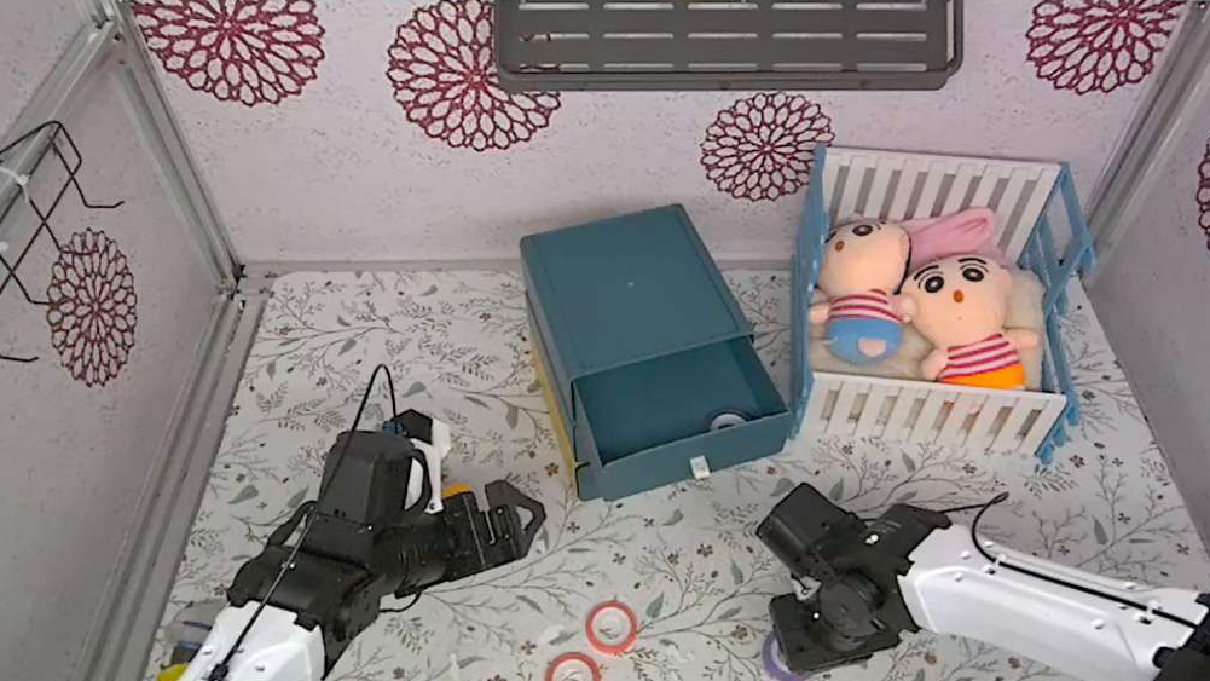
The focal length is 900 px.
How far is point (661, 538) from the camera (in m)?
0.982
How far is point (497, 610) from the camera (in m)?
0.930
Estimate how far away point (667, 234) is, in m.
0.966
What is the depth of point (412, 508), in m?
0.711
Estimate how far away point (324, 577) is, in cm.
58.9
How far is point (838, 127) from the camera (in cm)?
113.4
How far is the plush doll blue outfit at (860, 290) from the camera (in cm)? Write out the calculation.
True size ≈ 17.1 cm
Endpoints: (854, 362), (867, 219)
Size in pixels = √((867 - 854)² + (362 - 219)²) = 144 px
Distance from the camera = focal length · true size / size in pixels = 900 · 17.1 / 144 = 106.9 cm
